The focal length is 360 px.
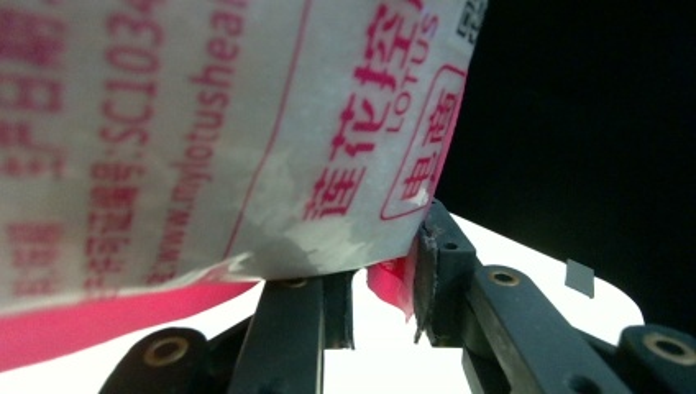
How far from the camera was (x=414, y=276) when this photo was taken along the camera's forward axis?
0.284ft

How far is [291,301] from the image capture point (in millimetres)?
66

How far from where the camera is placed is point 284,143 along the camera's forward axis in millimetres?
54

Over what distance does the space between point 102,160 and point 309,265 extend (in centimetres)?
4.0

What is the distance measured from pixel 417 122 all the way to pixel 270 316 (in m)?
0.043

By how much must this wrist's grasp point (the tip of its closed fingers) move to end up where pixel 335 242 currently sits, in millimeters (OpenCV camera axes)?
(-12, 1, -43)

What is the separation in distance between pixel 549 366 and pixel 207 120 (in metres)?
0.059

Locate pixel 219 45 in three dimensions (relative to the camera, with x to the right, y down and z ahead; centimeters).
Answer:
(-1.5, -1.8, 4.2)

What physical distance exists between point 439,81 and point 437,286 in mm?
42

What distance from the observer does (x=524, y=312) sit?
63mm

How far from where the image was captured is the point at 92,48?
0.121 ft

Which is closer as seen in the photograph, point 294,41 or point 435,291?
point 294,41

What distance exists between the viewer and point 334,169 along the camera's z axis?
0.198ft

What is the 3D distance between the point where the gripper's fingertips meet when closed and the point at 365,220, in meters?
0.043

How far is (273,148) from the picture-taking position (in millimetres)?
53

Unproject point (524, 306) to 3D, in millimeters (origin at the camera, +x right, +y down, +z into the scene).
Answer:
(32, 20, 64)

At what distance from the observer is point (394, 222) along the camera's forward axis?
0.251 feet

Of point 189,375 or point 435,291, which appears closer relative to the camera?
point 189,375

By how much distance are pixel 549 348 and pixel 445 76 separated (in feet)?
0.155

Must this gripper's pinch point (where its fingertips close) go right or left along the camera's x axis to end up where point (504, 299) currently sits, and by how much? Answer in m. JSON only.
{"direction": "right", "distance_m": 0.020}

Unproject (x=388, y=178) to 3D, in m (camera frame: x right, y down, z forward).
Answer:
(0.008, -0.004, 0.068)

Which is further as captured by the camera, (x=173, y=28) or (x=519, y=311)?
(x=519, y=311)

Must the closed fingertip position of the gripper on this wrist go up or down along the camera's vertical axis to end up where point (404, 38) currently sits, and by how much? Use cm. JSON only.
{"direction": "up", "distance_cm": 3.1}

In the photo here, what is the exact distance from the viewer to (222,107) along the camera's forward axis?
0.046 metres

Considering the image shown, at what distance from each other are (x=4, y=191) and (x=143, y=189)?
1.3cm
